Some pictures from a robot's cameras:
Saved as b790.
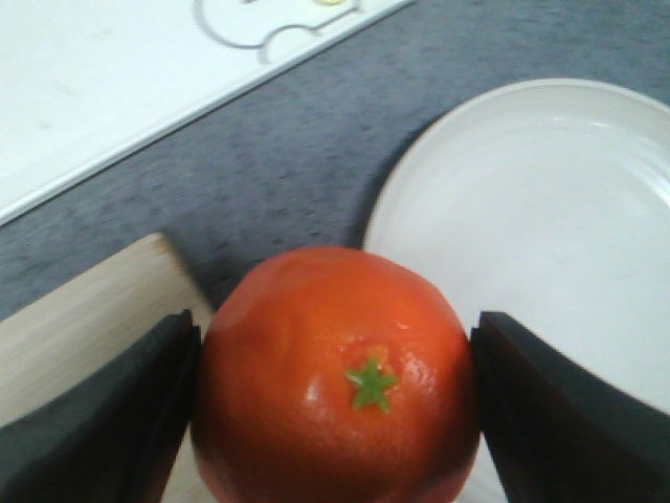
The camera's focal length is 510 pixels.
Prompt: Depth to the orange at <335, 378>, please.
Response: 3.5 in

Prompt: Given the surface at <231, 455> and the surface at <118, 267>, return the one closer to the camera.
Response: the surface at <231, 455>

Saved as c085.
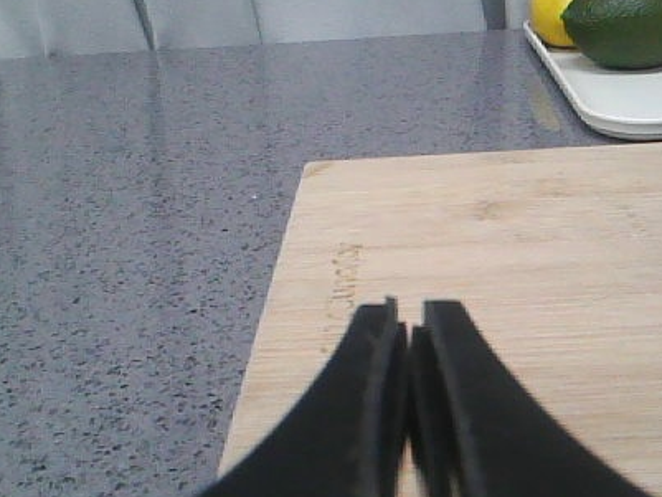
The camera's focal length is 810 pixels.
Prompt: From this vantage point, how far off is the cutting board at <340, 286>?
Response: 11.2 in

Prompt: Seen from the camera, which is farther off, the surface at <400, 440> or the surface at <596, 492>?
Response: the surface at <400, 440>

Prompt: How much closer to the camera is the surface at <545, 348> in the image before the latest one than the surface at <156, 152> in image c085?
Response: 15.0 in

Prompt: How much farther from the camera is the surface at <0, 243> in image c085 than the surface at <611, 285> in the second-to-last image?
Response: 5.7 in

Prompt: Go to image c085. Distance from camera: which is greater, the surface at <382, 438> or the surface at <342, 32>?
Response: the surface at <342, 32>

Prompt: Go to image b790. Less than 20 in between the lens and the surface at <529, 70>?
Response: yes

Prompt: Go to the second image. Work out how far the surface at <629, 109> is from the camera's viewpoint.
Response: 17.9 in

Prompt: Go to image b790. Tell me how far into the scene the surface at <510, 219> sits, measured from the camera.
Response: 9.5 in

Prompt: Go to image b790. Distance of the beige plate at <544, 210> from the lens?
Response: 9.6 in

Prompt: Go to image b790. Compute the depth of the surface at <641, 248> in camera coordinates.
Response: 9.7 in

